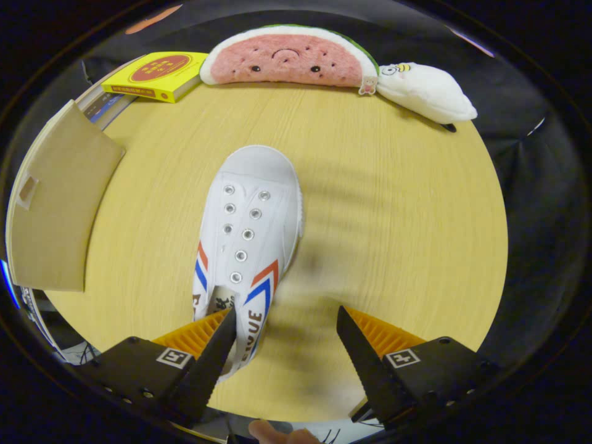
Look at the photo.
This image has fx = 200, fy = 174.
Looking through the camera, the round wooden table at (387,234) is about 18 centimetres away.
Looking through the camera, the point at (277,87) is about 26 centimetres away.
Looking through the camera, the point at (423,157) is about 23 centimetres away.
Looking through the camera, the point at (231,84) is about 26 centimetres away.
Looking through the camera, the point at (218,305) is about 13 centimetres away.
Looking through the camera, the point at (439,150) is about 24 centimetres away.
